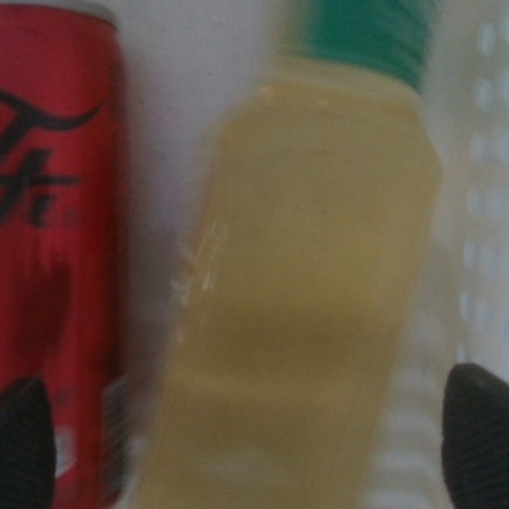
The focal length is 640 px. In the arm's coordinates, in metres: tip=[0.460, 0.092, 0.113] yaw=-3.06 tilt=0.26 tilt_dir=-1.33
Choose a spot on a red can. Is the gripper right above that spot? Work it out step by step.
Red can: pixel (23, 242)
Spot straight below the gripper: (250, 349)
Error right in the image ~ -0.058 m
Error up in the image ~ 0.030 m
Image right, in the arm's axes = (cos(yaw), sin(yaw)) = (cos(-3.06), sin(-3.06)) = (-0.997, -0.082)
Image up, in the arm's axes = (-sin(yaw), cos(yaw)) = (0.082, -0.997)
Move = error right * image right + error up * image up = -0.058 * (-0.997, -0.082) + 0.030 * (0.082, -0.997) = (0.060, -0.025) m
New position = tip + move = (0.460, 0.092) + (0.060, -0.025) = (0.520, 0.067) m
Distance to move = sqrt(0.060**2 + (-0.025)**2) = 0.065 m
Lined up (within 0.02 m)? 0.065 >= 0.02, so no
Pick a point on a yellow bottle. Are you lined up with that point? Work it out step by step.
Yellow bottle: pixel (304, 296)
Spot straight below the gripper: (250, 349)
Error right in the image ~ 0.015 m
Error up in the image ~ 0.014 m
Image right, in the arm's axes = (cos(yaw), sin(yaw)) = (cos(-3.06), sin(-3.06)) = (-0.997, -0.082)
Image up, in the arm's axes = (-sin(yaw), cos(yaw)) = (0.082, -0.997)
Move = error right * image right + error up * image up = 0.015 * (-0.997, -0.082) + 0.014 * (0.082, -0.997) = (-0.014, -0.015) m
New position = tip + move = (0.460, 0.092) + (-0.014, -0.015) = (0.446, 0.077) m
Distance to move = sqrt((-0.014)**2 + (-0.015)**2) = 0.021 m
Lined up (within 0.02 m)? 0.021 >= 0.02, so no
